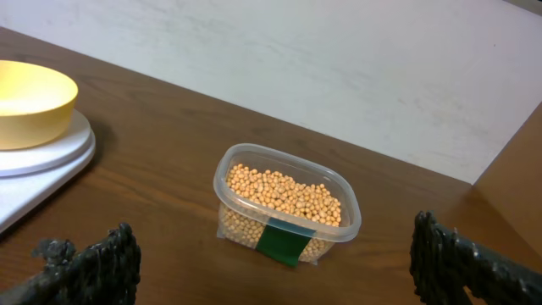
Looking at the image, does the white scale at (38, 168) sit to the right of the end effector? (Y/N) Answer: N.
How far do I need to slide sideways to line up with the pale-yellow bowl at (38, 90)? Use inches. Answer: Left: 10.5 inches.
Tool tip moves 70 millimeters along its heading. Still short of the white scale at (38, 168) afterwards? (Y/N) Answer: Y.
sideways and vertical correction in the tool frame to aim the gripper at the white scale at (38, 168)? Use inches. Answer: Left: 8.8 inches / down: 2.1 inches.
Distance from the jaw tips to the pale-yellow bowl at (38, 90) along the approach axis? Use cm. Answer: 24.0 centimeters.
